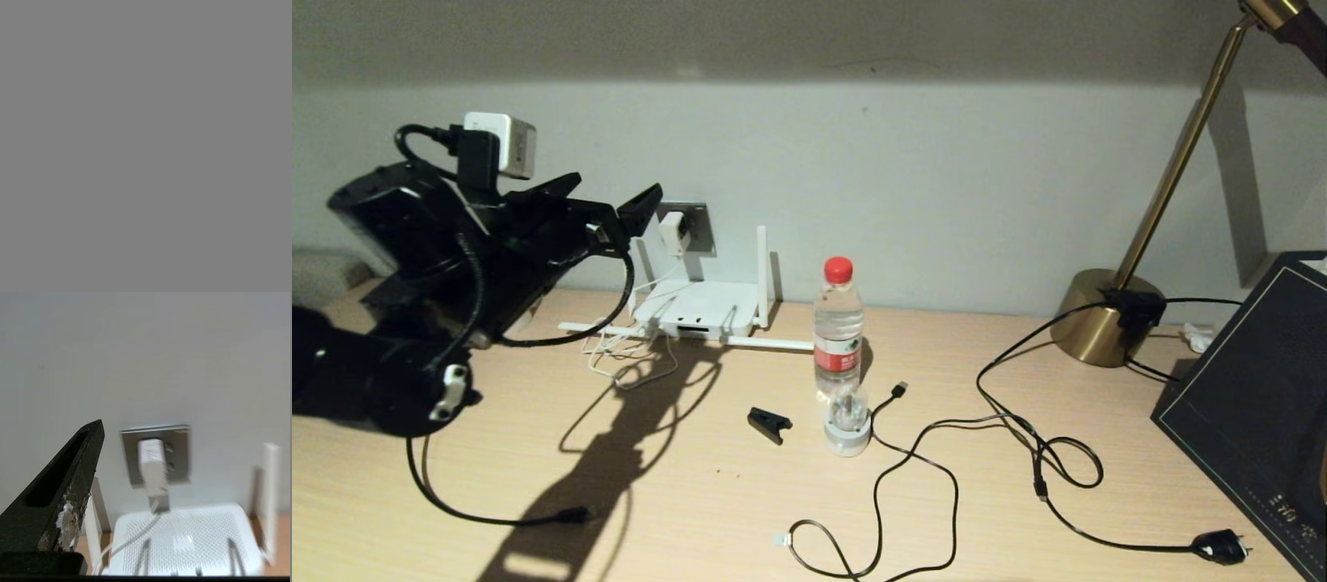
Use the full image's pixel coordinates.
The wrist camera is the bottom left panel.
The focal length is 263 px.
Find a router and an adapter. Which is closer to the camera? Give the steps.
Router: pixel (183, 537), depth: about 41.0 cm
Adapter: pixel (152, 464), depth: about 34.0 cm
Compare the depths: 34.0 < 41.0
Closer to the camera: adapter
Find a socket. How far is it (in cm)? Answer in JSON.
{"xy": [180, 452], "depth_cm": 38.4}
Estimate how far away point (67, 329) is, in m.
0.292
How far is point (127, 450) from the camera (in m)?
0.367
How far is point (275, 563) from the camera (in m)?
0.389
